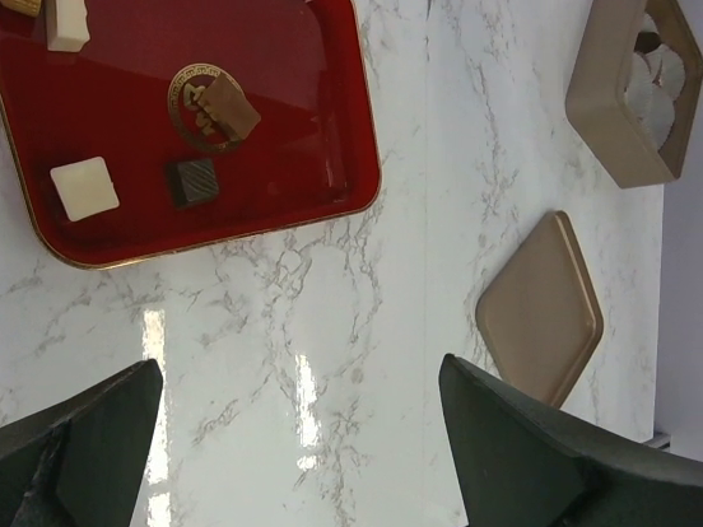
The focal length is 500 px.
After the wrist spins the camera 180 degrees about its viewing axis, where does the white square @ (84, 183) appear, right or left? right
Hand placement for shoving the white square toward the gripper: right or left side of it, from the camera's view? left
